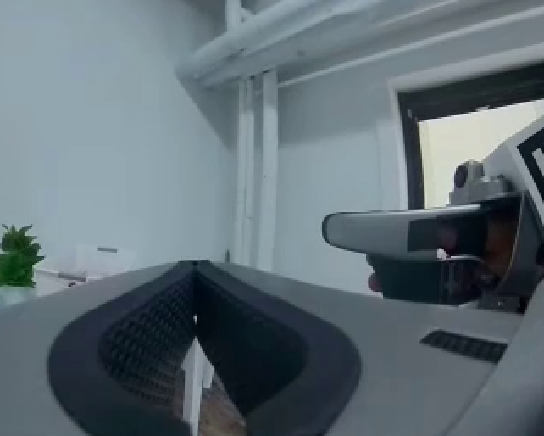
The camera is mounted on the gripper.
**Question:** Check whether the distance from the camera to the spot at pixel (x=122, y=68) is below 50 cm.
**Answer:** No

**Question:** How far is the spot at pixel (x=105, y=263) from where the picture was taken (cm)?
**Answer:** Roughly 87.1 cm

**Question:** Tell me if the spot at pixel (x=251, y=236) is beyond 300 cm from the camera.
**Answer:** No

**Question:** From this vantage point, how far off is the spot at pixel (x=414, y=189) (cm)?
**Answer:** Roughly 145.6 cm

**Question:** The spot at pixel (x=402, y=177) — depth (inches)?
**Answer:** Roughly 52.4 in

